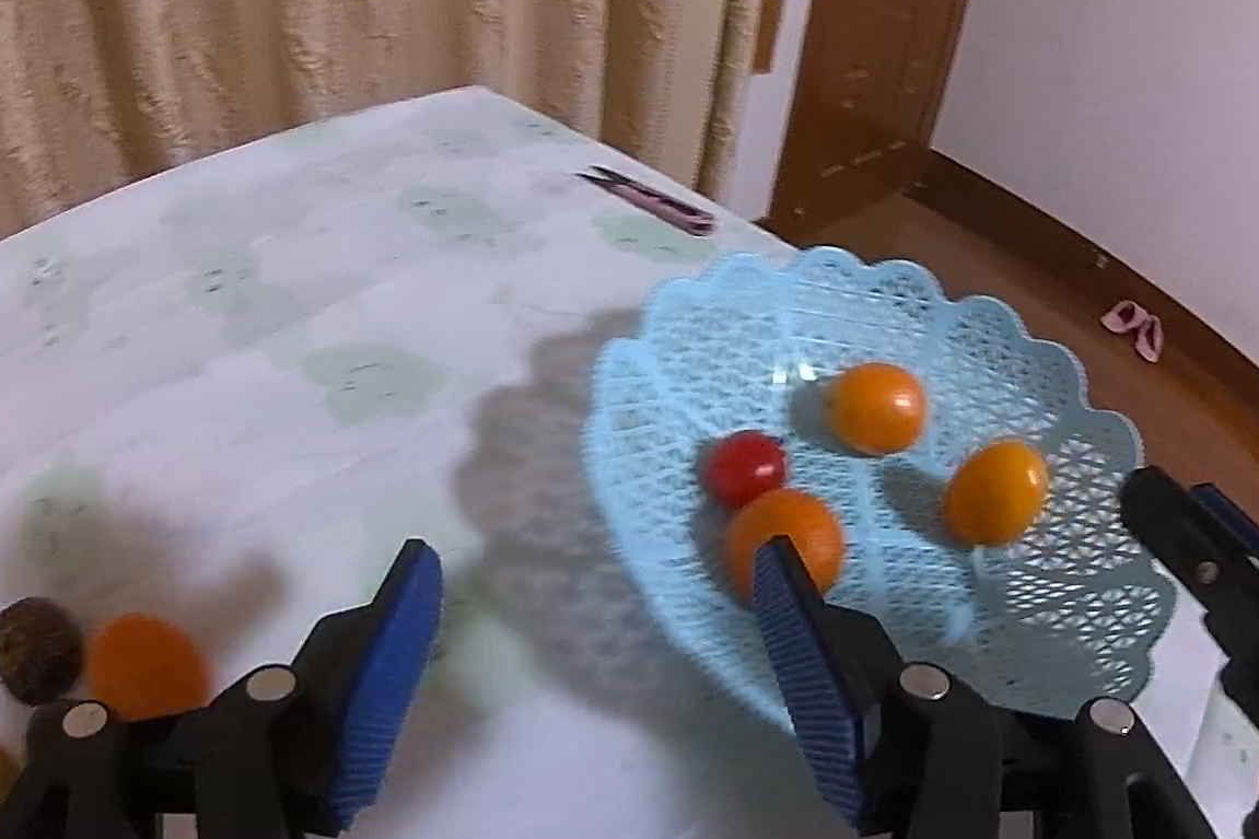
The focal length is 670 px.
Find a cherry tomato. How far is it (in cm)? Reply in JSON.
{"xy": [746, 464], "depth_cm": 22.6}
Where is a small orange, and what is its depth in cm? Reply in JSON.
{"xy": [995, 493], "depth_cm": 21.1}
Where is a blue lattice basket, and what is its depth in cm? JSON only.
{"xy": [1050, 621], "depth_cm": 18.7}
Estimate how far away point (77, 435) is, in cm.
23.8
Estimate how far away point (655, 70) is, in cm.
86.5
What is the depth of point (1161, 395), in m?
1.549
